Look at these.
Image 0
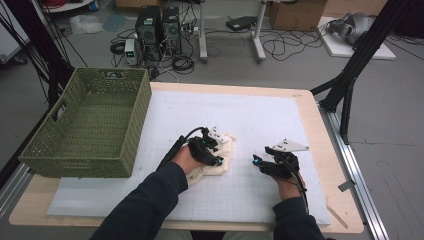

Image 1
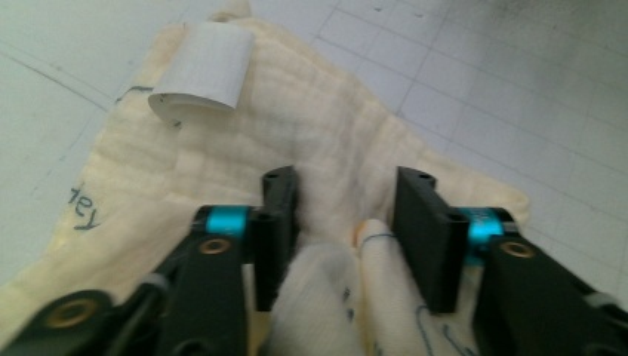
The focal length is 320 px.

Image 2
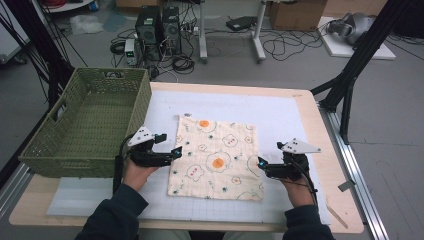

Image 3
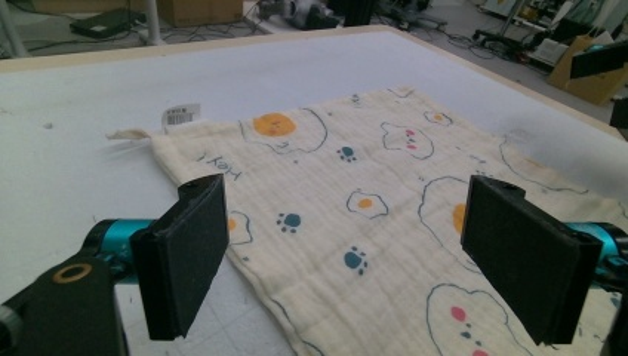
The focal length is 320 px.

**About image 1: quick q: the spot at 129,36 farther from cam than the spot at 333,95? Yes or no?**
Yes

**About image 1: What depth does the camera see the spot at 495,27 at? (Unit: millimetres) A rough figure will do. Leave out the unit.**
149

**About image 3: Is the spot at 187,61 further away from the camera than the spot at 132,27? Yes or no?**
No

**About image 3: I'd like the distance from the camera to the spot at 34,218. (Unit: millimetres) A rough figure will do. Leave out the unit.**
167

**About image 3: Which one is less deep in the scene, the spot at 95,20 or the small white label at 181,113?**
small white label at 181,113

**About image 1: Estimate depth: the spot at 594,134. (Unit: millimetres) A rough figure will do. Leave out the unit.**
131

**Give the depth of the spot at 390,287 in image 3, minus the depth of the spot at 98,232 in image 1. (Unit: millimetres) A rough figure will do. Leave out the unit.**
87

